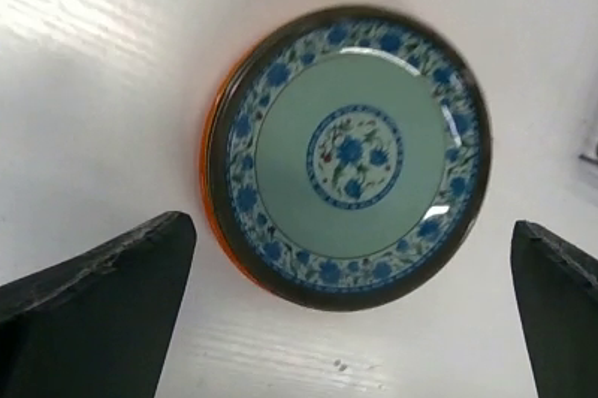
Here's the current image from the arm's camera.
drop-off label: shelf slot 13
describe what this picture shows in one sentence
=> A wrist or gripper camera view of a round item with a blue floral pattern on a white surface, with two dark gripper fingers at the bottom corners.
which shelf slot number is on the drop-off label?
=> The drop-off label says shelf slot 13.
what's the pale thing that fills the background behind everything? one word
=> Surface
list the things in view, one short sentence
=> A round blue-and-white floral item with a dark rim, two dark gripper fingers, a white surface, and part of something at the right edge.
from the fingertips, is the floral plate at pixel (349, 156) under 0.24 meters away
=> yes
